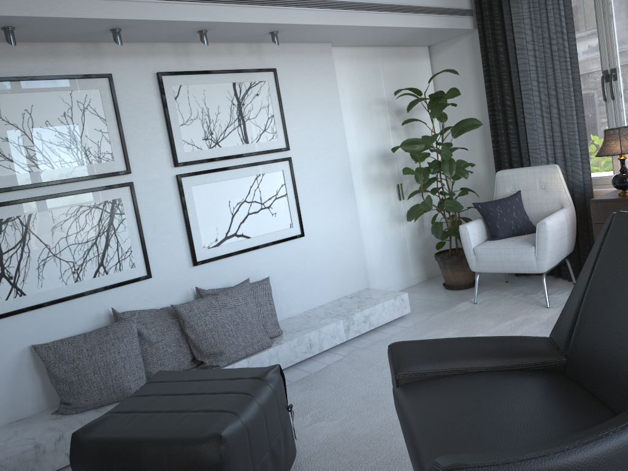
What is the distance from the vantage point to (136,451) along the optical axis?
1.65 metres

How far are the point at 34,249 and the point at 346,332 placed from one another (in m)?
1.75

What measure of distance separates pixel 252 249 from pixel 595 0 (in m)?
2.68

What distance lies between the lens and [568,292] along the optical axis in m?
3.50

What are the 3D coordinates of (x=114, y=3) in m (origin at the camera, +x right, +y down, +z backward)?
(-0.90, -0.95, -2.46)

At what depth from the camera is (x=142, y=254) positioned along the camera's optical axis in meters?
2.89

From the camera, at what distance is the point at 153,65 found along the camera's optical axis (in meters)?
2.97

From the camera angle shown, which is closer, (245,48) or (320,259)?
(245,48)

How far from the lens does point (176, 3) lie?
8.67 feet

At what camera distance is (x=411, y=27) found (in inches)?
145

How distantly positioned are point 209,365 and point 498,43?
2.94m

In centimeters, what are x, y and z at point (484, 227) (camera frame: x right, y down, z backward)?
(116, 10, -369)

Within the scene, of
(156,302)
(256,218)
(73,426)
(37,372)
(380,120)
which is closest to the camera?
(73,426)

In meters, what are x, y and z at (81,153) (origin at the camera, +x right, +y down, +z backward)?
(-1.16, -0.30, -2.71)

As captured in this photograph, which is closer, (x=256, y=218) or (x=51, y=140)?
(x=51, y=140)

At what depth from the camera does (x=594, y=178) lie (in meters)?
3.67

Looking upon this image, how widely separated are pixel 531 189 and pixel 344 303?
150 cm

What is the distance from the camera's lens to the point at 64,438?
229 cm

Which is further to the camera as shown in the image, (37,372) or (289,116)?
(289,116)

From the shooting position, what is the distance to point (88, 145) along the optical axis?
273cm

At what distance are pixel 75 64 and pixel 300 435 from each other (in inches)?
81.5

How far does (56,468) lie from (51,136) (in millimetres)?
1494

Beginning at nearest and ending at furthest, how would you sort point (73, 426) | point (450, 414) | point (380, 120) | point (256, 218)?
1. point (450, 414)
2. point (73, 426)
3. point (256, 218)
4. point (380, 120)
